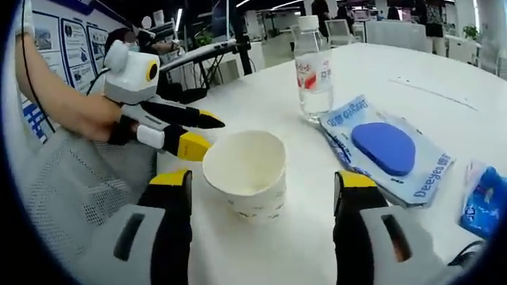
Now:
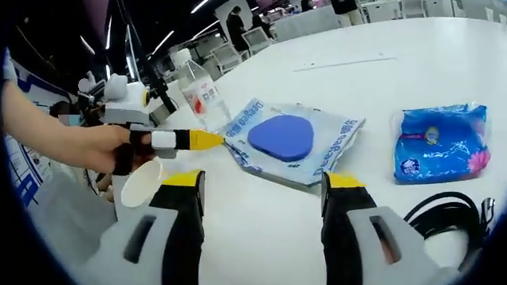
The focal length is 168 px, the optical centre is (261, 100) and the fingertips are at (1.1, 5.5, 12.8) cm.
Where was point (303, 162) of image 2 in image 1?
[404, 180]
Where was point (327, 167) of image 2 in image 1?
[429, 193]
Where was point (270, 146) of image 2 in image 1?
[376, 151]
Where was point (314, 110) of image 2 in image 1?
[417, 131]
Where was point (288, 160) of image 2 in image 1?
[390, 173]
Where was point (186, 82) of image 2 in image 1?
[302, 50]
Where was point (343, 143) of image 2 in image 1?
[441, 174]
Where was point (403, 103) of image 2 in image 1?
[480, 157]
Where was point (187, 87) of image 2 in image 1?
[301, 57]
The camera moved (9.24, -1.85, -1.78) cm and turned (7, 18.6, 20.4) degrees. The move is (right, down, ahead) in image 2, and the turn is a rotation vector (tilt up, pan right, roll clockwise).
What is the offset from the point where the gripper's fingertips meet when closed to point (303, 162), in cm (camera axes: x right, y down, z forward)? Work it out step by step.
In image 1: (404, 180)
Lens distortion: too large to triangulate
Depth by eye ~ 17.7 cm
Right of the camera ~ 4.8 cm
Down from the camera ~ 7.1 cm
Offset = (right, down, depth) - fingertips = (4.8, 7.1, 17.7) - (1.1, 5.5, 12.8) = (3.7, 1.6, 4.9) cm
If I closed now, would that point be between the fingertips? no
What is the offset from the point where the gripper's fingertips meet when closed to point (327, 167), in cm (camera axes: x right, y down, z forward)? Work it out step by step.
In image 1: (429, 193)
Lens distortion: too large to triangulate
Depth by eye ~ 14.2 cm
Right of the camera ~ 6.3 cm
Down from the camera ~ 6.4 cm
Offset = (right, down, depth) - fingertips = (6.3, 6.4, 14.2) - (1.1, 5.5, 12.8) = (5.2, 0.9, 1.4) cm
If I closed now, would that point be between the fingertips? no
